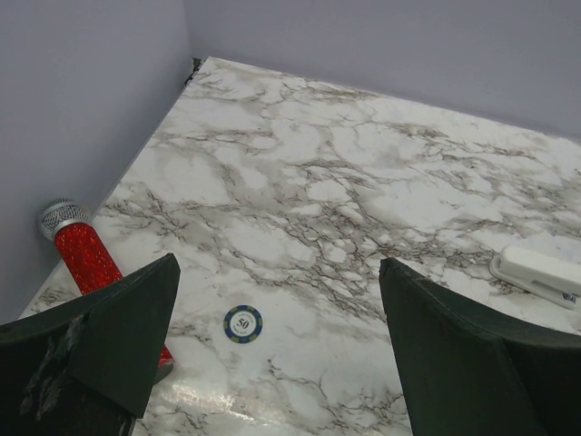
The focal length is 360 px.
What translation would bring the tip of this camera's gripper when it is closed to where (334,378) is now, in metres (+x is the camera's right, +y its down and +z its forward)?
(0.047, 0.133, 0.195)

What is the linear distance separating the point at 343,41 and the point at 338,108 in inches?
4.30

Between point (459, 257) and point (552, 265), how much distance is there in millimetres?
95

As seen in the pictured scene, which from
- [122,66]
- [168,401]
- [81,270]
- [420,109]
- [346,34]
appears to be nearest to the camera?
[168,401]

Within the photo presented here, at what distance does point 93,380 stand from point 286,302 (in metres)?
0.30

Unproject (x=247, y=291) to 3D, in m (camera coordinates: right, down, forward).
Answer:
(-0.050, 0.075, 0.389)

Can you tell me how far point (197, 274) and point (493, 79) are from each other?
551 mm

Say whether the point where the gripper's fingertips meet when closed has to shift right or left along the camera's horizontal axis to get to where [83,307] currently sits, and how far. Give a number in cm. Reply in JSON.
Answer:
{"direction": "left", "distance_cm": 4.8}

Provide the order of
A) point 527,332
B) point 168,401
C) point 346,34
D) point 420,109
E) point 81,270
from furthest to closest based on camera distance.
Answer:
point 420,109 > point 346,34 > point 81,270 > point 168,401 > point 527,332

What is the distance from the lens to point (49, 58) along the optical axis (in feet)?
1.16

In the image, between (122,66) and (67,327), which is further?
(122,66)

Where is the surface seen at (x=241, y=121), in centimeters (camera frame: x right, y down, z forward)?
(-7.9, -15.6, 54.9)

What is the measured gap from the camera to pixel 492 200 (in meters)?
0.50

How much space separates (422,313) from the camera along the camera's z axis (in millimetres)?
101

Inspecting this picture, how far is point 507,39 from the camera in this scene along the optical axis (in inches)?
20.67

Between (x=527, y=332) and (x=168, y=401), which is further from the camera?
(x=168, y=401)

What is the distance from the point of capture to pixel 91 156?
44.3 cm

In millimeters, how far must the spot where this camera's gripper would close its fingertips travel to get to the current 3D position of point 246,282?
253

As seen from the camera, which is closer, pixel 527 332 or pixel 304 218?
pixel 527 332

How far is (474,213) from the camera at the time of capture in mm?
484

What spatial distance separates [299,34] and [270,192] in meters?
0.30

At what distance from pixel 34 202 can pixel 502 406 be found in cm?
44.1

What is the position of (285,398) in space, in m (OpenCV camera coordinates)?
(-0.007, 0.164, 0.330)

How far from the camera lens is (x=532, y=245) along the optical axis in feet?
1.52

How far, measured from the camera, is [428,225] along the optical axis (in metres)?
0.47

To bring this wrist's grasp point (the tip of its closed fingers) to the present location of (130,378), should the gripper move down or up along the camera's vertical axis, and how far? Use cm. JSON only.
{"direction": "down", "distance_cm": 2.8}

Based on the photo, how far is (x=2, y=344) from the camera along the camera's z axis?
0.205 ft
